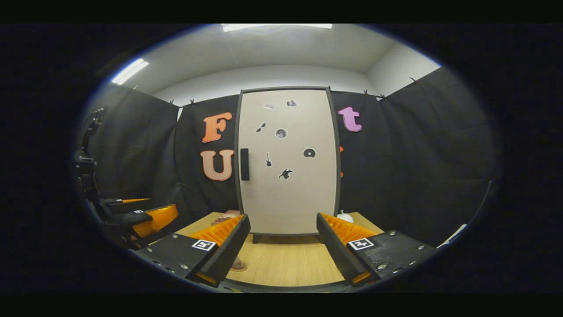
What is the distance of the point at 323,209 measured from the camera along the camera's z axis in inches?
15.32

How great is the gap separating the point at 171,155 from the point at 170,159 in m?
0.05

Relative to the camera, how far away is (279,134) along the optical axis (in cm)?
39.1

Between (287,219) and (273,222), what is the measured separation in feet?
0.16

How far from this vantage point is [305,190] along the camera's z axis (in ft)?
1.29

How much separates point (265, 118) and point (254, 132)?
6.3cm

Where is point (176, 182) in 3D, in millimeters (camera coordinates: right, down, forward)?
(-937, 139, 874)

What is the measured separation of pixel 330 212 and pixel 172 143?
1.27 metres

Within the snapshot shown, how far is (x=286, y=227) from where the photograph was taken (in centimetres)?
40.4

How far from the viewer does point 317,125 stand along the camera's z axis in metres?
0.38

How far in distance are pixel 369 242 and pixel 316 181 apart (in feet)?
1.09

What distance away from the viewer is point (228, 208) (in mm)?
913

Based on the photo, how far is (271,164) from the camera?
1.302 feet

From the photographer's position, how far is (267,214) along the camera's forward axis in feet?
1.33

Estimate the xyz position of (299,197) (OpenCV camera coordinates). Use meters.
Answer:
(0.053, 0.097, 0.395)

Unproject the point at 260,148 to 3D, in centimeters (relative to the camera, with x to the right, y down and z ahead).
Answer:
(-6.5, -7.0, 39.6)

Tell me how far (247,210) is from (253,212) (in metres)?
0.02

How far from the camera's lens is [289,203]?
15.68 inches
